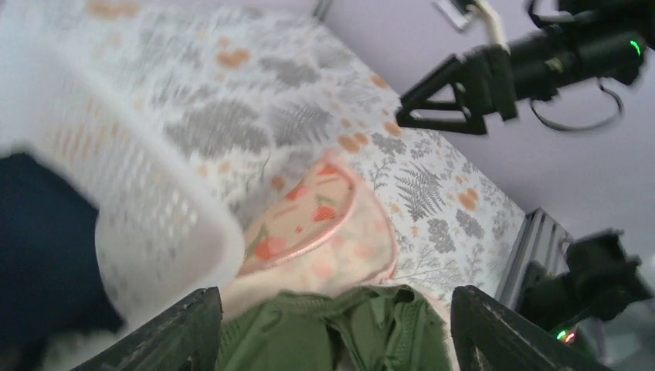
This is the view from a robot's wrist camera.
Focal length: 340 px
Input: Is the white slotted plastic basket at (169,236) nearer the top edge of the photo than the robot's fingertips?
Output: Yes
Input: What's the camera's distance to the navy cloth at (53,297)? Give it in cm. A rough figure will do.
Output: 20 cm
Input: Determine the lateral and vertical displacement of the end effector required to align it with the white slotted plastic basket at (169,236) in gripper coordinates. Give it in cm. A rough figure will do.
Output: 12 cm to the left / 7 cm down
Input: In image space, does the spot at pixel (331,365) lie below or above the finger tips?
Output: Below
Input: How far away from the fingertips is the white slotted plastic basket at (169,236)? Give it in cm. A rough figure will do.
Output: 20 cm
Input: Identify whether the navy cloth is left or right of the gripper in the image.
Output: Left
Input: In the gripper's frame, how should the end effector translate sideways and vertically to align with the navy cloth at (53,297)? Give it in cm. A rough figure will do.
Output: 17 cm to the left / 8 cm down
